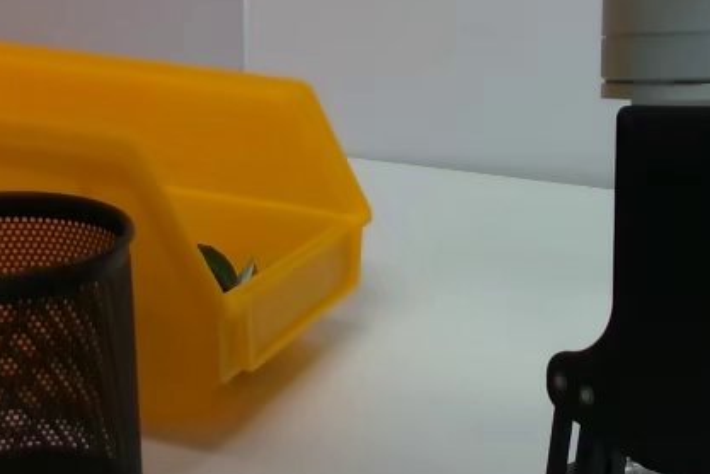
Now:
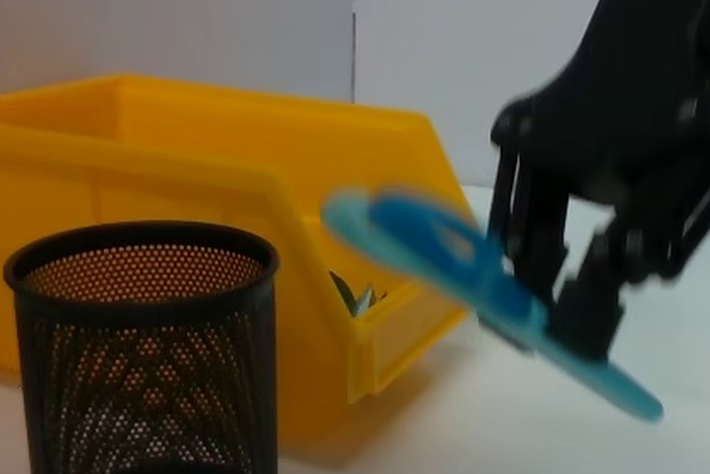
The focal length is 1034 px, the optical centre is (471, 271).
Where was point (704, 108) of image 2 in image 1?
moved
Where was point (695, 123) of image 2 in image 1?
moved
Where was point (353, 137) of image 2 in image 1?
[231, 105]
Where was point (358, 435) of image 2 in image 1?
[237, 414]
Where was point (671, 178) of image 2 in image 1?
moved
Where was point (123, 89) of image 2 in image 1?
out of view
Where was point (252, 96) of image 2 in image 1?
[124, 63]
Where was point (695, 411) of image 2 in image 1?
hidden
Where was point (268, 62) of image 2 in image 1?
[150, 30]
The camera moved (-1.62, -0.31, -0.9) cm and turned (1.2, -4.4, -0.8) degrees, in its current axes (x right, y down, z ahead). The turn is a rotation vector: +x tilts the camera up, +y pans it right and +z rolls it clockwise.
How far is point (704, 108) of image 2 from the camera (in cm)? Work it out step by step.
Match in image 1: it moved, so can't triangulate
Depth ≈ 28.7 cm
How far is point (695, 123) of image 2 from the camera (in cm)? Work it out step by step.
Match in image 1: it moved, so can't triangulate
Depth ≈ 28.7 cm
